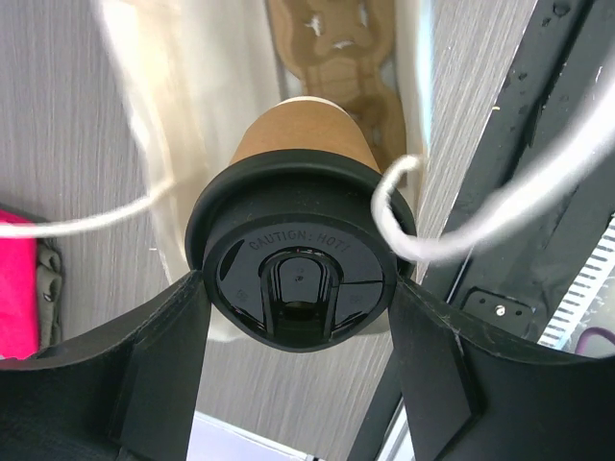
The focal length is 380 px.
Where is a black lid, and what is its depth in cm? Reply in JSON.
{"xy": [298, 263], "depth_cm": 13.3}
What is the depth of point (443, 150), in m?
0.380
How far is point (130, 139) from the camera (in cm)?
45.2
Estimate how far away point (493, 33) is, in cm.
33.9
